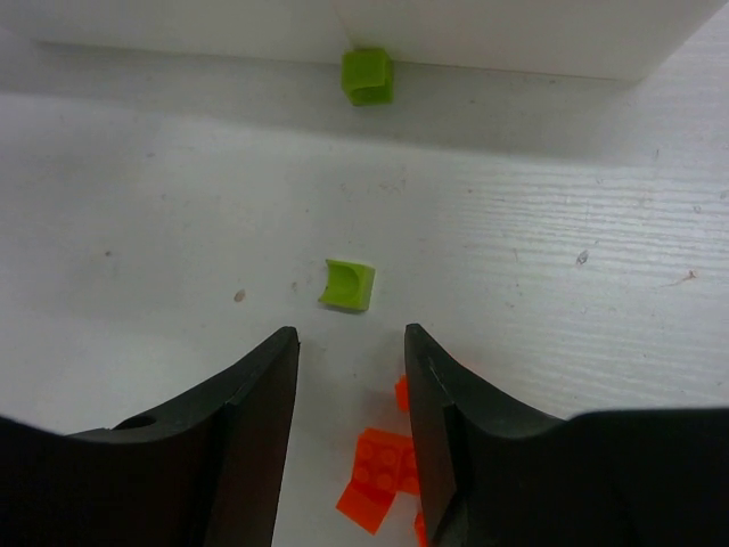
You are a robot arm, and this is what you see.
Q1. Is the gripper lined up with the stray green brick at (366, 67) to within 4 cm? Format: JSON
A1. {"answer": false}

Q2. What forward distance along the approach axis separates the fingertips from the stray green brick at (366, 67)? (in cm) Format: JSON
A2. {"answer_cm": 7.9}

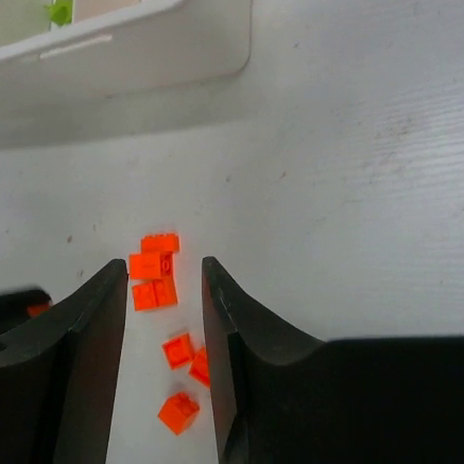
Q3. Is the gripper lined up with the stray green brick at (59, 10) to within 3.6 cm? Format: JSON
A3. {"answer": false}

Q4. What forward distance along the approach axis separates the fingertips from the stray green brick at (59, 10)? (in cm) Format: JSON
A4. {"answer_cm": 23.1}

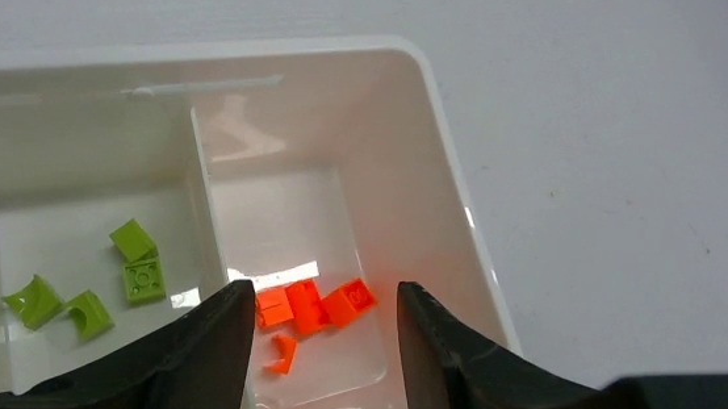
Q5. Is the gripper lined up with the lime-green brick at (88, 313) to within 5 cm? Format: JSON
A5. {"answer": false}

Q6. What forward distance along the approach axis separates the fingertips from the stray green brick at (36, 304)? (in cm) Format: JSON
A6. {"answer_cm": 2.9}

